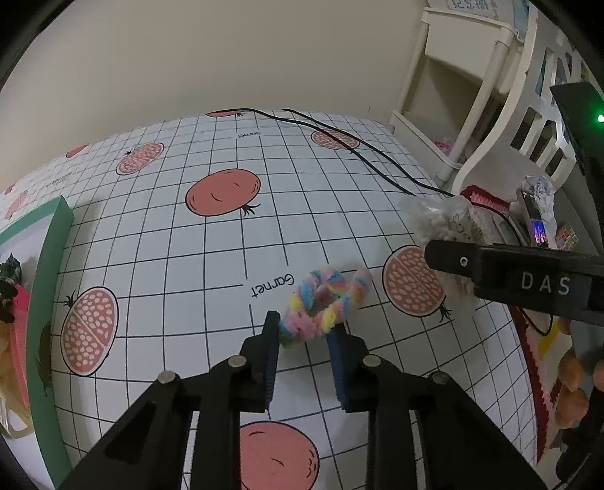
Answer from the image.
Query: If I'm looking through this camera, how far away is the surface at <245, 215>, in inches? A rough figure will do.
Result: Looks like 7 in.
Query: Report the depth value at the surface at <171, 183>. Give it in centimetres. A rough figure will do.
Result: Estimated at 20 cm.
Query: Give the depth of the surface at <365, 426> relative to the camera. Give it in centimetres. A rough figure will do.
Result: About 11 cm.
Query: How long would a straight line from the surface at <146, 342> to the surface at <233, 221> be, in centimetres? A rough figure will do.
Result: Straight line: 11 cm.
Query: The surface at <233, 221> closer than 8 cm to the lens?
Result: no
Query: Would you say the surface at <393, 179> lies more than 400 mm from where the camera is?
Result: no
